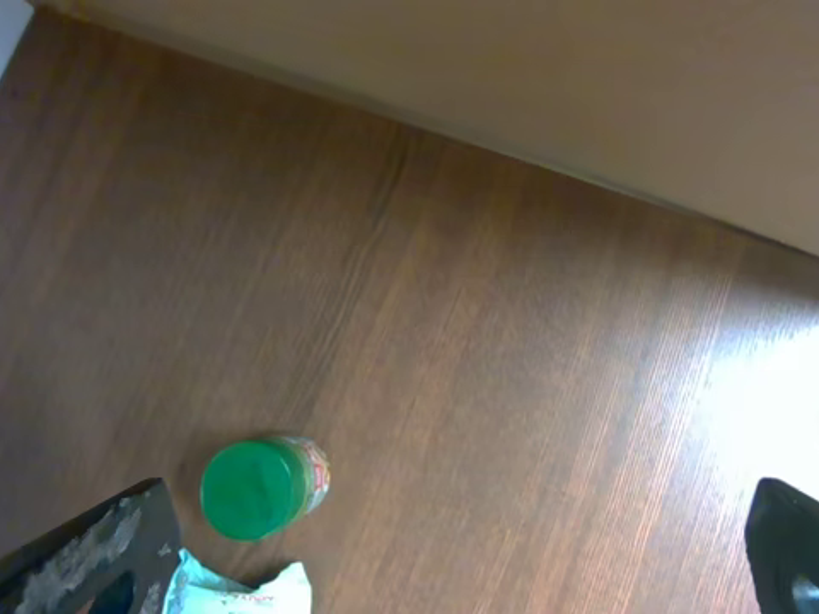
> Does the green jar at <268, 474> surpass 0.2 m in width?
no
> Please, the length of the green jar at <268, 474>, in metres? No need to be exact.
0.09 m
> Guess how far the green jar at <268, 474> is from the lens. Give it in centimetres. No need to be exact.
37 cm
